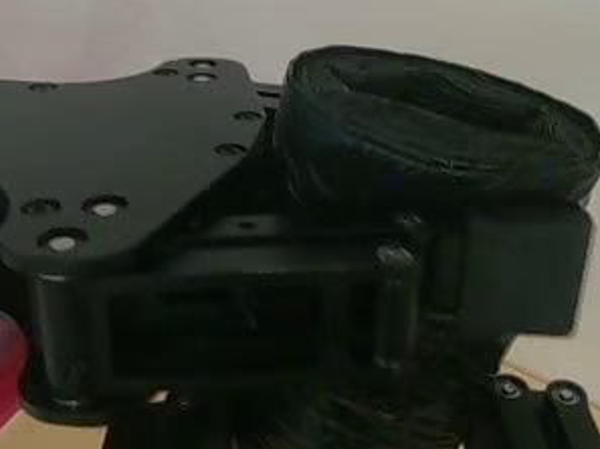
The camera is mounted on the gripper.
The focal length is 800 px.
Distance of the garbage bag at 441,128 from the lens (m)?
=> 0.12 meters
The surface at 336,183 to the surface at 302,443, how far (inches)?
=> 2 inches
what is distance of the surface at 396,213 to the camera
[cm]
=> 12 centimeters
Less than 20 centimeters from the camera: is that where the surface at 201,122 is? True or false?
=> true
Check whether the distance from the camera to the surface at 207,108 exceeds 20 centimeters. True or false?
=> false
